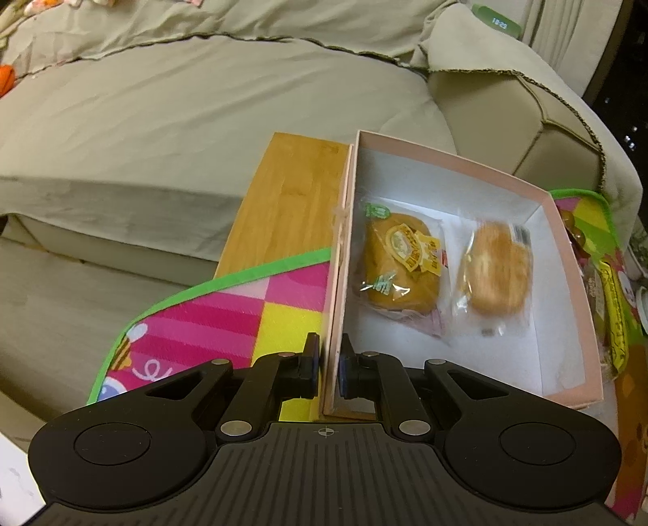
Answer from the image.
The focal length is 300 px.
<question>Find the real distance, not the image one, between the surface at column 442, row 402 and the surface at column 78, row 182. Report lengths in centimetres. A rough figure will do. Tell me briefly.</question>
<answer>The distance is about 57 cm.</answer>
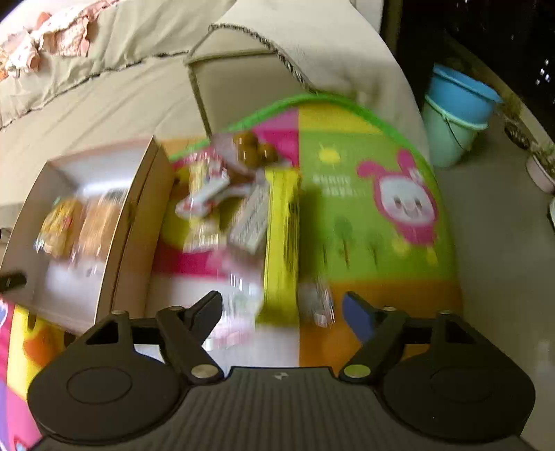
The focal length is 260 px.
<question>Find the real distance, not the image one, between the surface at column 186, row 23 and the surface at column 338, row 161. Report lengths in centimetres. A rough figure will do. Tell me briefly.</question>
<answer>The distance is about 78 cm.</answer>
